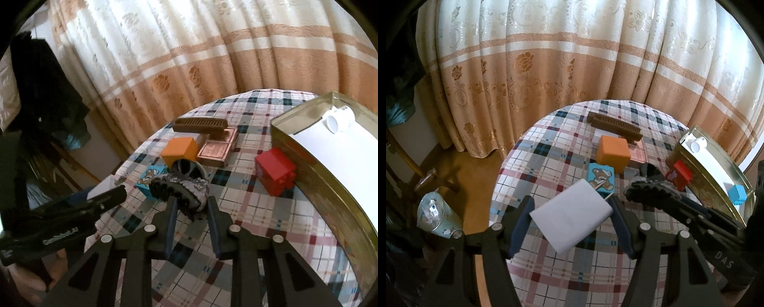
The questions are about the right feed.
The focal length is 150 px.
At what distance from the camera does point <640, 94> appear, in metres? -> 0.402
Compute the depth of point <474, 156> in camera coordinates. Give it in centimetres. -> 84.7
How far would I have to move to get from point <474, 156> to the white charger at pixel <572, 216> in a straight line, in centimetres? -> 101.1
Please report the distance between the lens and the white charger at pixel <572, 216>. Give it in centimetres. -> 9.7
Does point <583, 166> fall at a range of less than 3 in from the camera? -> Nope
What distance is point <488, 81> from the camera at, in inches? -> 18.1
